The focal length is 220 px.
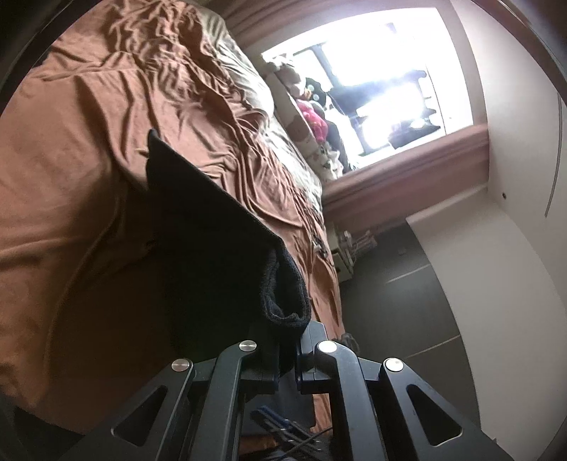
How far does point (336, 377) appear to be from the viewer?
0.212ft

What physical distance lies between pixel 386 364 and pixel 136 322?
0.787 ft

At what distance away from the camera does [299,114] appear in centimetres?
140.4

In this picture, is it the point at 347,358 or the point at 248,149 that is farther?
the point at 248,149

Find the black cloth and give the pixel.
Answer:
(213, 248)

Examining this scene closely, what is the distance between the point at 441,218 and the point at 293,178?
171.8 cm

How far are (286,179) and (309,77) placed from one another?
1567mm

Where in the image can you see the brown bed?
(71, 149)

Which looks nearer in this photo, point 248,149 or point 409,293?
point 248,149

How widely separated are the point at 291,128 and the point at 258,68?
1.731 ft

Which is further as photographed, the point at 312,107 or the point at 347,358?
the point at 312,107

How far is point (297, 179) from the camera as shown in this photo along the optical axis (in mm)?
1127

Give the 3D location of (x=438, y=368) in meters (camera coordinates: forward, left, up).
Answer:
(1.063, -1.067, -0.857)

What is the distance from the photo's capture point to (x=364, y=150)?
2200 millimetres

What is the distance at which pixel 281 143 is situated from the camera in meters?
1.180

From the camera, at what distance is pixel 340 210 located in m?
1.816

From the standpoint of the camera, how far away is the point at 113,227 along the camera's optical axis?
0.654 ft

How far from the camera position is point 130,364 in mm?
160

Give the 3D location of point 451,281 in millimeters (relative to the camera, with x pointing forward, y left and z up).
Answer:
(1394, -1359, -293)
